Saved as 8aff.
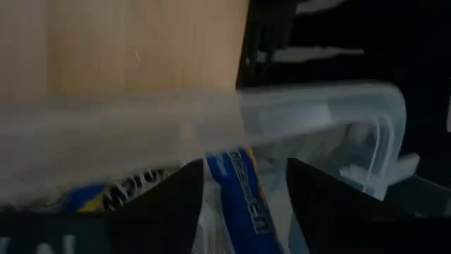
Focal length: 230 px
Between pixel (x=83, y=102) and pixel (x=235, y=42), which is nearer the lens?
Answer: Pixel (x=83, y=102)
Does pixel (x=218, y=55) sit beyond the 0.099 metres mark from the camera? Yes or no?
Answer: Yes
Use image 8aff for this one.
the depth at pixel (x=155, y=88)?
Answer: 0.196 metres
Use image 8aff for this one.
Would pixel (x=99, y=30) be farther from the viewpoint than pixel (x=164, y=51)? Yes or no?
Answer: No
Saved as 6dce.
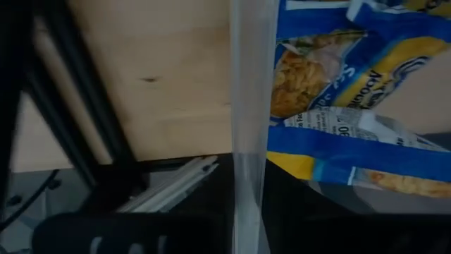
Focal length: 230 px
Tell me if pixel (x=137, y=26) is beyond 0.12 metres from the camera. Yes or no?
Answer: Yes
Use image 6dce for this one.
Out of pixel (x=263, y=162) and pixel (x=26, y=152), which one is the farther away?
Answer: Pixel (x=26, y=152)
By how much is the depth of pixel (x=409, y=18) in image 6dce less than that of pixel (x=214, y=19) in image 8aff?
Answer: 0.040 metres
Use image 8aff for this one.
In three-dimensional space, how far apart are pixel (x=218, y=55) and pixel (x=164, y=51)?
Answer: 0.054 metres
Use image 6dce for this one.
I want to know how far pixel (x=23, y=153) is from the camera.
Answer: 0.301 metres
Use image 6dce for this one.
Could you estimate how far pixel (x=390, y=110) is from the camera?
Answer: 0.265 metres
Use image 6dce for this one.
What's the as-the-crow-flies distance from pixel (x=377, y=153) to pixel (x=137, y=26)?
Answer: 0.233 metres
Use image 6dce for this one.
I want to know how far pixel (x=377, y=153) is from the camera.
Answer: 0.165 metres
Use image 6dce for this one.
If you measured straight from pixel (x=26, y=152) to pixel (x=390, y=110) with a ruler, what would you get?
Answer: 0.462 metres
